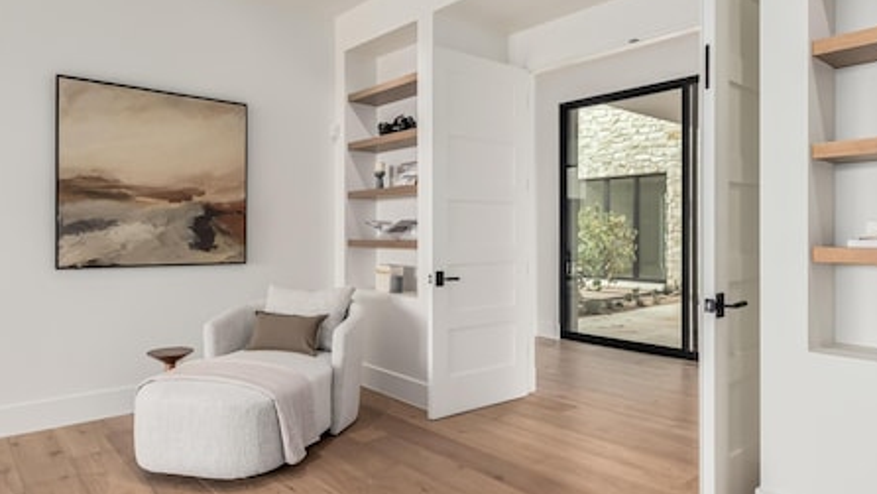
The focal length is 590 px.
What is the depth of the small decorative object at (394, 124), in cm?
455.9
